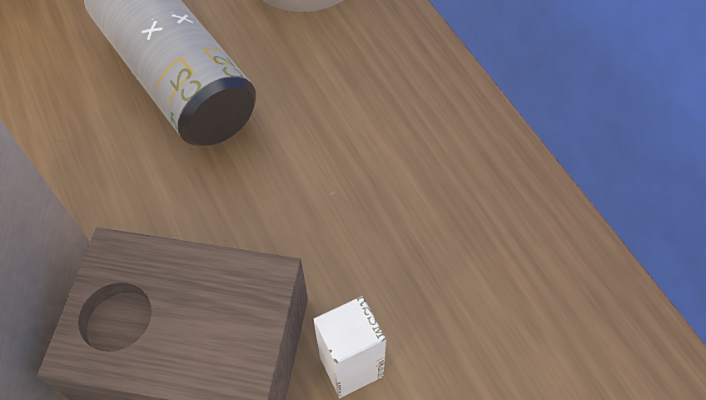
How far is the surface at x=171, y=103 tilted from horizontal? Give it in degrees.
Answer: 57
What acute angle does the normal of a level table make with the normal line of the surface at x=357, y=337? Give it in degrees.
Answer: 0
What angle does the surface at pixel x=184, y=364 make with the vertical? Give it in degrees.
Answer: 90
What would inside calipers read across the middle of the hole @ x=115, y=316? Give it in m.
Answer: 0.034
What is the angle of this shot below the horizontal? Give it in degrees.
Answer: 60
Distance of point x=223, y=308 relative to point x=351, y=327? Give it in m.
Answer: 0.063
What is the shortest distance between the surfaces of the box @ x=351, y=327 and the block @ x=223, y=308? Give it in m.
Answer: 0.013
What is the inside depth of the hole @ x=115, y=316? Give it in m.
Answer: 0.012
